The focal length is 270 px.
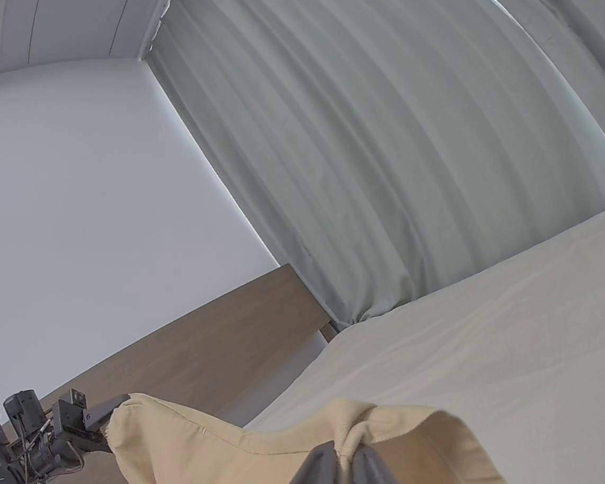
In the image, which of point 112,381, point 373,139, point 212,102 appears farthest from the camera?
point 212,102

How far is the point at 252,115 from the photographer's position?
140.9 cm

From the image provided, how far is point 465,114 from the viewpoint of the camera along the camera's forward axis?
2.721 ft

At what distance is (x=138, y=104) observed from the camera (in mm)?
1670

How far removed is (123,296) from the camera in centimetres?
104.3

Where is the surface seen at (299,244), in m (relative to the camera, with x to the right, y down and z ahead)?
(-0.015, 0.011, 1.462)

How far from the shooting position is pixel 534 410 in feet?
0.706

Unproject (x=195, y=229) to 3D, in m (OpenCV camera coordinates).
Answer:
(-0.555, -0.079, 1.420)

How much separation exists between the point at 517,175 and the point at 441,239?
376mm

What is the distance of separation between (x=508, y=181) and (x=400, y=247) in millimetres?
498

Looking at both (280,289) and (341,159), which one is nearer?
(341,159)

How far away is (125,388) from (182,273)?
22.71 inches

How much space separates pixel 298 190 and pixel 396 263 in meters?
0.596

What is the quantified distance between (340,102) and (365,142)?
0.649ft

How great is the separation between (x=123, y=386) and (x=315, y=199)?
3.616 feet

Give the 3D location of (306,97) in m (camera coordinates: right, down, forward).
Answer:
(0.003, -0.634, 1.177)

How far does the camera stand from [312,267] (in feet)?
4.732

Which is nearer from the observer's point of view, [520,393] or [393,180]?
[520,393]

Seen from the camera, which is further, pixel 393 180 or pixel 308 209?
pixel 308 209

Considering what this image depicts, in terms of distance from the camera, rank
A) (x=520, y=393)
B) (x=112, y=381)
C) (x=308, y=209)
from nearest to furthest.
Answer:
(x=520, y=393), (x=112, y=381), (x=308, y=209)

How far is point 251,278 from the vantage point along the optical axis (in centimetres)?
143.0

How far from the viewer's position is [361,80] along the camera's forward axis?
102.5 cm

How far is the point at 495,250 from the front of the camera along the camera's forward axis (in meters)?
0.874
